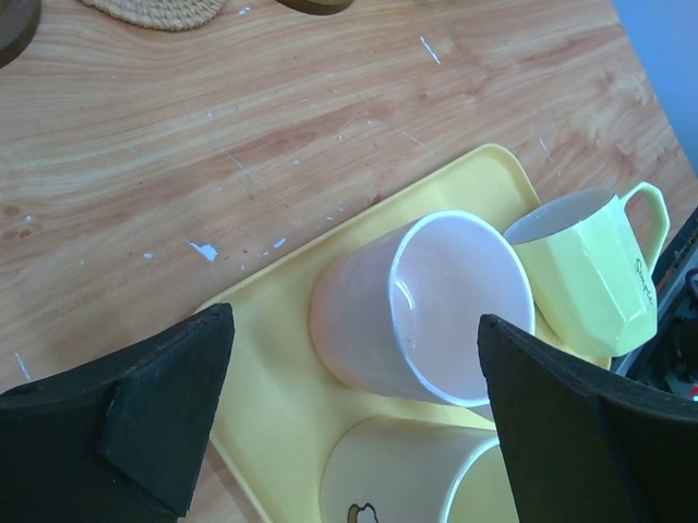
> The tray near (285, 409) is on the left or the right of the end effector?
Left.
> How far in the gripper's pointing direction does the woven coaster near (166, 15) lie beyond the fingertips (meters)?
0.172 meters.
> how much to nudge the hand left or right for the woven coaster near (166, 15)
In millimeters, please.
108 millimeters left.
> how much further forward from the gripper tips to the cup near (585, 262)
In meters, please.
0.103 meters.
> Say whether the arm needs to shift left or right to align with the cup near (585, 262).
Right.
